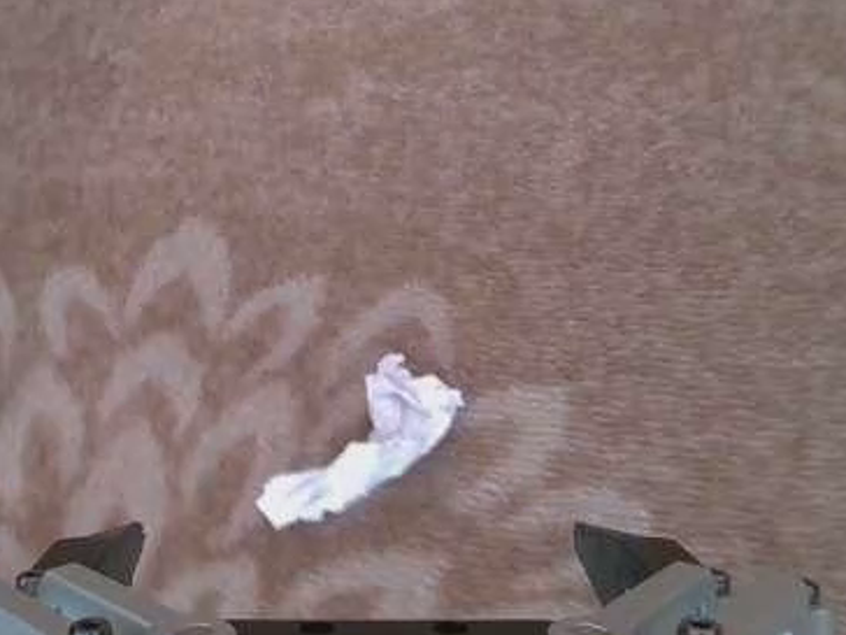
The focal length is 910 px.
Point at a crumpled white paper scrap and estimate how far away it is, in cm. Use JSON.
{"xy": [366, 452], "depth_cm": 29.9}
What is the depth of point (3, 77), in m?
0.441
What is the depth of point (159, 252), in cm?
37.4
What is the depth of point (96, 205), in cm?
39.3
